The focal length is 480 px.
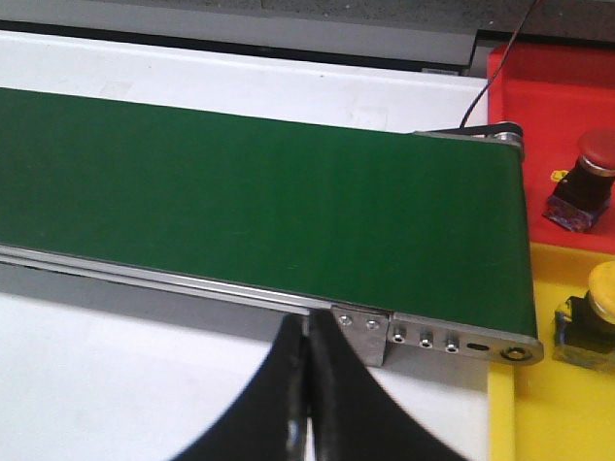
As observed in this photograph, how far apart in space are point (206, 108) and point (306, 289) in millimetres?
291

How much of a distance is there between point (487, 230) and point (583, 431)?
13.0 centimetres

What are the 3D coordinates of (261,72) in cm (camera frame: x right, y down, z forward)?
(-5.1, -17.6, 53.0)

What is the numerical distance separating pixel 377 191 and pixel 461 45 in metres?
0.263

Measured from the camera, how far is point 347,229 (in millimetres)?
302

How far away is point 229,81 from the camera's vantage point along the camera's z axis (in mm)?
522

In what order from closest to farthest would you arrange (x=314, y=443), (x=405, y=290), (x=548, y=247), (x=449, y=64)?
(x=314, y=443)
(x=405, y=290)
(x=548, y=247)
(x=449, y=64)

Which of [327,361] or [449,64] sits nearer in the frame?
[327,361]

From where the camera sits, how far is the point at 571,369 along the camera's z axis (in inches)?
12.28

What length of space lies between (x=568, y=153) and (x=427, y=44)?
18.1 cm

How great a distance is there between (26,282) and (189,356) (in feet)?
0.492

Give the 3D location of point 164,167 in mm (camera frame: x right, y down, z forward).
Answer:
(-102, -45, 342)

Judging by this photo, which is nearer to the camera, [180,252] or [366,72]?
[180,252]

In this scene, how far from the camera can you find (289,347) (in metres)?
0.094

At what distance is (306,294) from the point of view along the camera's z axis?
0.903 feet

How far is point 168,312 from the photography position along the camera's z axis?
1.153 ft

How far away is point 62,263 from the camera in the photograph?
0.991ft

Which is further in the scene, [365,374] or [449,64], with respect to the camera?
[449,64]

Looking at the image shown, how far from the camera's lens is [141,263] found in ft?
0.957

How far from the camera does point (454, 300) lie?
0.269 m

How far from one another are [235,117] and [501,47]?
11.37 inches

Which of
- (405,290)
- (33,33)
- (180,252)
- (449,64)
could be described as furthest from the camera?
(33,33)

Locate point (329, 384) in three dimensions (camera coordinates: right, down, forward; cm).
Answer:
(0.4, 2.6, 8.2)
